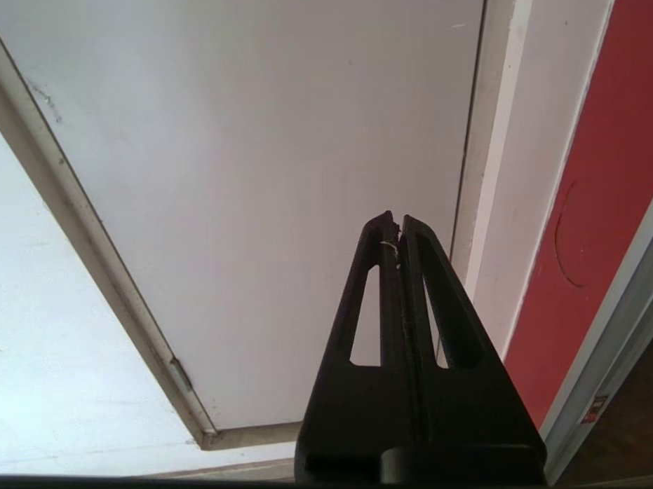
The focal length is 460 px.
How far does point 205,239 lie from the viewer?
64.6 cm

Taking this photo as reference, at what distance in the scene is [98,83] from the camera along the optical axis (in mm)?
495

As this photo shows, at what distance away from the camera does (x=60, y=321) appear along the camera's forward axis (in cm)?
70.7

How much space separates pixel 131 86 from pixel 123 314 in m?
0.364

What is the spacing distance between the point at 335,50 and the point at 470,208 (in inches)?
11.41

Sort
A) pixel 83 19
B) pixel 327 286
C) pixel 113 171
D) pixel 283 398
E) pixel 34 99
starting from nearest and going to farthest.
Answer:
pixel 83 19 → pixel 34 99 → pixel 113 171 → pixel 327 286 → pixel 283 398

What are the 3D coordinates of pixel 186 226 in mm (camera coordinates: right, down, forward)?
(-191, -25, 628)

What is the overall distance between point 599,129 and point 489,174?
0.142 meters

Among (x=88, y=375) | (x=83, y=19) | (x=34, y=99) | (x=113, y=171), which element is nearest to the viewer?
(x=83, y=19)

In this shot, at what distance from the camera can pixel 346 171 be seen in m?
0.586

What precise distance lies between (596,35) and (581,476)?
2.513 ft

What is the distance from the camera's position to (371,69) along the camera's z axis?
1.643 ft

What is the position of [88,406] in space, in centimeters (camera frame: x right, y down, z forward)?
(-44.3, 30.2, 86.3)

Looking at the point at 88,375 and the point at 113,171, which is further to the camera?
the point at 88,375

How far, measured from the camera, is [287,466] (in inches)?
43.55

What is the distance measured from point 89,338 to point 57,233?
21.7 centimetres

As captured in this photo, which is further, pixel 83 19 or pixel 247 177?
pixel 247 177

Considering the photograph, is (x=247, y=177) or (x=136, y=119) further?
(x=247, y=177)

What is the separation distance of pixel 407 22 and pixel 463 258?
1.199ft

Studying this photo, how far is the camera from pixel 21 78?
49.2cm

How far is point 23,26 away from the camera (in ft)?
1.498

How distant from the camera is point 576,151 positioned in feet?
1.705

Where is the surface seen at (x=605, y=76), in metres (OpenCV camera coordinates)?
(0.287, -0.174, 0.451)
